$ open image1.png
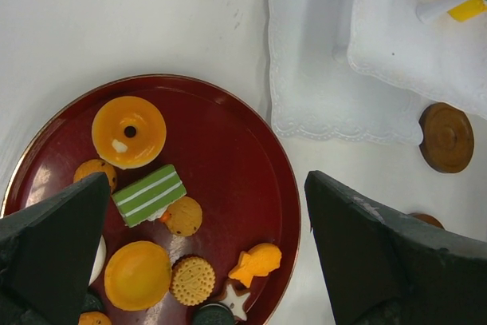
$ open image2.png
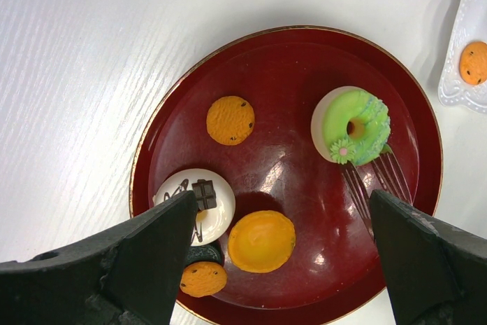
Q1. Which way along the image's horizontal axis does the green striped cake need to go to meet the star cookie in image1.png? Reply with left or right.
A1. right

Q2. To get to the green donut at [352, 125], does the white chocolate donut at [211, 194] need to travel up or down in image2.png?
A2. up

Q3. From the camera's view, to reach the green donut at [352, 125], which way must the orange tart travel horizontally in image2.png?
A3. right

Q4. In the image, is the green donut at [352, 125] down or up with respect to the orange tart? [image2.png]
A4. up

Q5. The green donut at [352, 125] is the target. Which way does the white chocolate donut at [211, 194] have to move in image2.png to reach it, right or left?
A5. right

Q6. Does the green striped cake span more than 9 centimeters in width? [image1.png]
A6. No.

